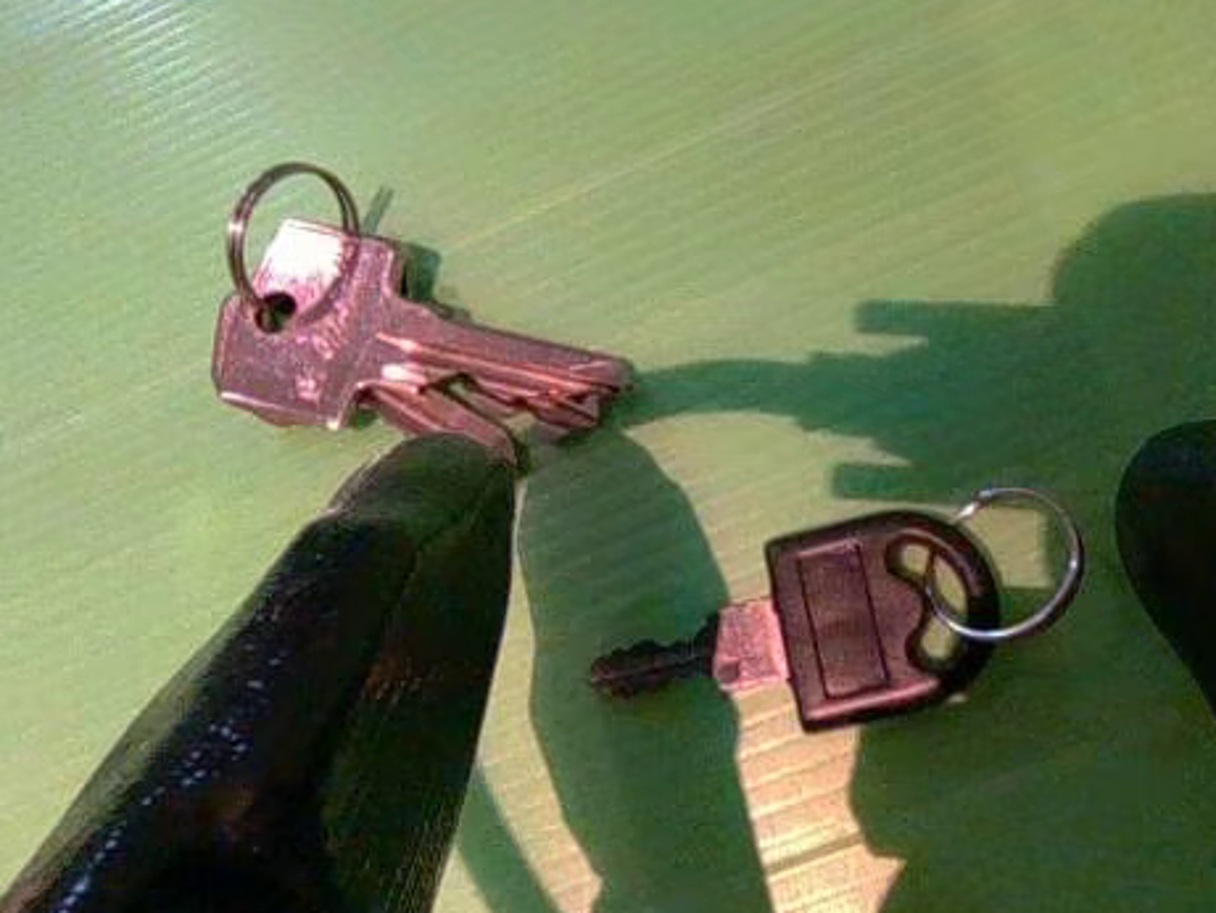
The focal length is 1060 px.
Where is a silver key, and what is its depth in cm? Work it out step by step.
Position in the image: (333, 344)
Opposite edges: (222, 311), (628, 379)
Size in the image = √((628 - 222)² + (379 - 311)²) = 412 px
Actual size ≈ 4.9 cm
Distance = focal length × actual size / size in the image = 1060 × 4.9 / 412 = 12.6 cm
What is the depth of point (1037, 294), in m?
0.116
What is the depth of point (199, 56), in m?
0.144
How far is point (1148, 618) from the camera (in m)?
0.106
